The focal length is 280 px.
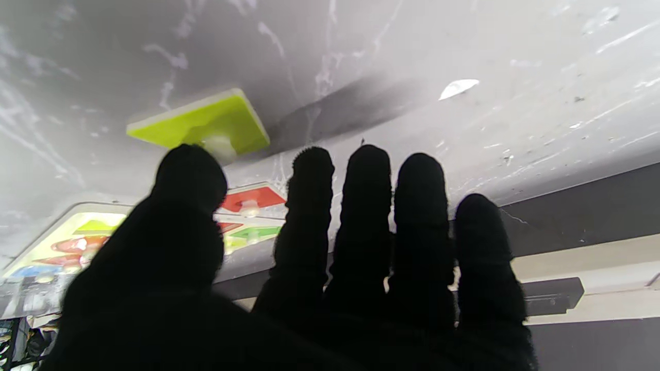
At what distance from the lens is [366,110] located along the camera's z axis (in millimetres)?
124

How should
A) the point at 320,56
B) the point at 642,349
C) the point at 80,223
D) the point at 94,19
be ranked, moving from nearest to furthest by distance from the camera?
the point at 94,19, the point at 320,56, the point at 80,223, the point at 642,349

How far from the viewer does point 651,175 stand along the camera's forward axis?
362mm

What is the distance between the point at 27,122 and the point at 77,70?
0.117 ft

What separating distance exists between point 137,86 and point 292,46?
5.0 cm

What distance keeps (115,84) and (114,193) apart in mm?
95

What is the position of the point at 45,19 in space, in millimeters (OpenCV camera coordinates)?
(-66, -37, 63)

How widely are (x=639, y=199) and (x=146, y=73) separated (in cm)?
54.8

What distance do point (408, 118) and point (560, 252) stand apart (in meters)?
0.426

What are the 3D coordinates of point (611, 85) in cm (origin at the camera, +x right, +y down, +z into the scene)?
(14.8, -5.1, 14.6)

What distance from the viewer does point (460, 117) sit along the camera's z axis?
0.148 m

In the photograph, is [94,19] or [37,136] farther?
[37,136]

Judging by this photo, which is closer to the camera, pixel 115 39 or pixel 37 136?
pixel 115 39

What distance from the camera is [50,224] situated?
0.179 meters

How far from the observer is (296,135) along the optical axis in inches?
5.23

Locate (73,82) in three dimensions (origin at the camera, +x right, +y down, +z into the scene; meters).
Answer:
(-0.075, -0.029, 0.080)

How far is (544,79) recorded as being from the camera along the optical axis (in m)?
0.128

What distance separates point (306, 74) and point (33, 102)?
0.278 feet

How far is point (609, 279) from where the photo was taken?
0.378 metres

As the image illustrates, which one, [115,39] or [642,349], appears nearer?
[115,39]

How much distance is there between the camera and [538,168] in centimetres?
27.5

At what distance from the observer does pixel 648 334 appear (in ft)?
1.156

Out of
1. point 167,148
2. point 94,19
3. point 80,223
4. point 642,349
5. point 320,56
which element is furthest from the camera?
point 642,349
